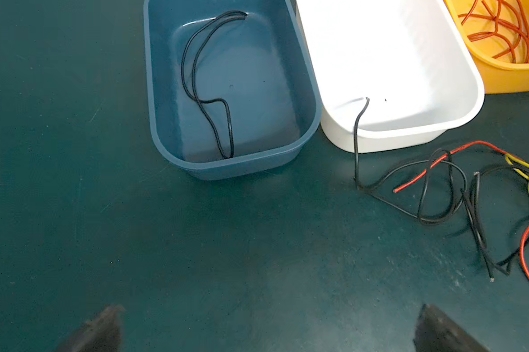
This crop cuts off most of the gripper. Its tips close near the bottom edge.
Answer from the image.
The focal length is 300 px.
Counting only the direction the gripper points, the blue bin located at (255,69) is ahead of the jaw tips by 32.3 centimeters.
